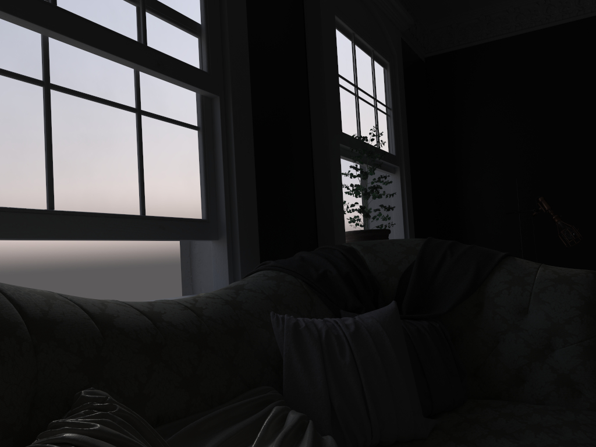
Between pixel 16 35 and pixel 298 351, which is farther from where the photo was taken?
pixel 16 35

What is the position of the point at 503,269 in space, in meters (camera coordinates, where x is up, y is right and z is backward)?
(-0.16, 0.91, -2.28)

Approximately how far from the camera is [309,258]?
2.26 metres

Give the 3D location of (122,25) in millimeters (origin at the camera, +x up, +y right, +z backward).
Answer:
(845, -713, -2097)

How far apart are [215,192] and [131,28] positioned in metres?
0.83

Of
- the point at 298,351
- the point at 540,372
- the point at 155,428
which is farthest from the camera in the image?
the point at 540,372

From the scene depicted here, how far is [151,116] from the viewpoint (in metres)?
2.27

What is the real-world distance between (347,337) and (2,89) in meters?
1.40

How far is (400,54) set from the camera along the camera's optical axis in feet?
17.0

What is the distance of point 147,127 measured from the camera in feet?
7.38

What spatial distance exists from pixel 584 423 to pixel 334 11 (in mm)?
3240

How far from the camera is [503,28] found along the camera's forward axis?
6043mm

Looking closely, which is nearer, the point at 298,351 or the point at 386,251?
the point at 298,351

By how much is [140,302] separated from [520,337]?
5.03ft

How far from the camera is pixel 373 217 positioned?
4002 mm

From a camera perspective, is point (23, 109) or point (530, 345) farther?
point (530, 345)

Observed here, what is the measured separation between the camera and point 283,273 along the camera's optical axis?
2.10 m

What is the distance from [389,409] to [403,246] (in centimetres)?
98

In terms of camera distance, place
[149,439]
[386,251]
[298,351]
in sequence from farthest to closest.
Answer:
[386,251] > [298,351] > [149,439]

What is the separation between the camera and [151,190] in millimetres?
2239

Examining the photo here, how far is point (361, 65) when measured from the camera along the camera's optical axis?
173 inches

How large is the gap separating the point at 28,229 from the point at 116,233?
36 centimetres

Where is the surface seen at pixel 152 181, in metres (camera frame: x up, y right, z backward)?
(0.23, -0.64, -2.25)
